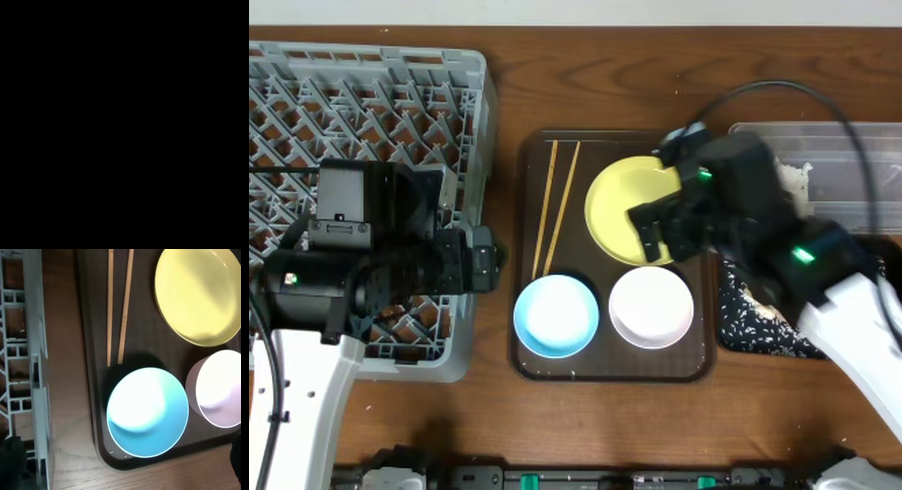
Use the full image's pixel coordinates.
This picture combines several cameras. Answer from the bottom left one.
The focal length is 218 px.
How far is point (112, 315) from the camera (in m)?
0.321
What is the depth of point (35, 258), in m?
0.202
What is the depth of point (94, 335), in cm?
31.2
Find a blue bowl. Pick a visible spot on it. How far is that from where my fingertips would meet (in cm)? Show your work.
Where the fingertips would meet: pixel (122, 447), depth ≈ 9.5 cm
Blue bowl: pixel (148, 411), depth ≈ 33.4 cm
Ahead = object depth - fingertip depth = 33.4 - 9.5 = 23.9 cm
Right of the fingertips ≈ 3.8 cm
Down from the fingertips ≈ 3.0 cm
Straight-line distance = √(ahead² + right² + down²) = √(23.9² + 3.8² + 3.0²) = 24.4 cm
